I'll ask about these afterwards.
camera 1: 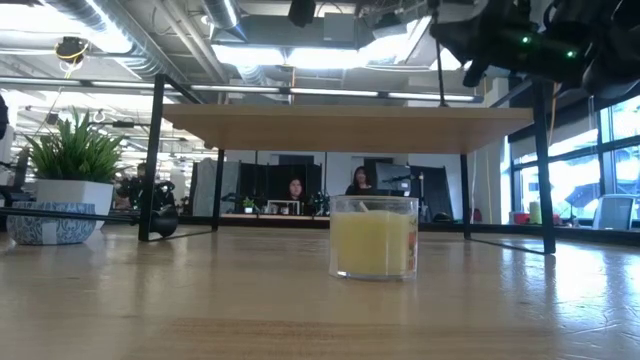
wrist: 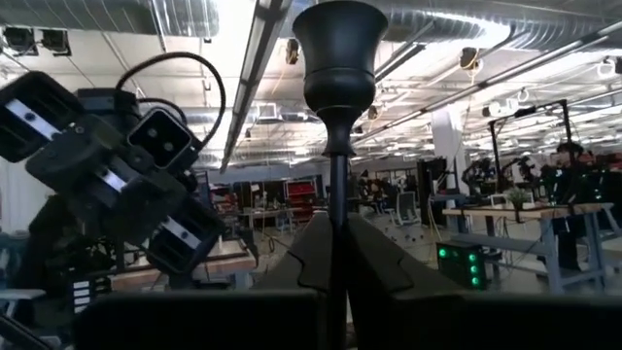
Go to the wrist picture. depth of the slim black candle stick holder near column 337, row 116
Looks like 0.100m.
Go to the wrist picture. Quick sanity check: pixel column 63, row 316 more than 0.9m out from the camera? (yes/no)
yes
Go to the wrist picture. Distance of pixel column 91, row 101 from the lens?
0.311m from the camera.
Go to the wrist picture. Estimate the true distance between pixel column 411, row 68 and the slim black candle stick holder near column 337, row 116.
5.184m
